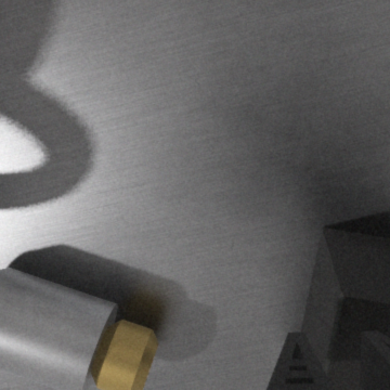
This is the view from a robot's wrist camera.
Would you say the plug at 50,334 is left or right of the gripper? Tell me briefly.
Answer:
Left, that's it.
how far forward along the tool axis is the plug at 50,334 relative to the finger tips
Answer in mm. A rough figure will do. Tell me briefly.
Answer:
31 millimeters.
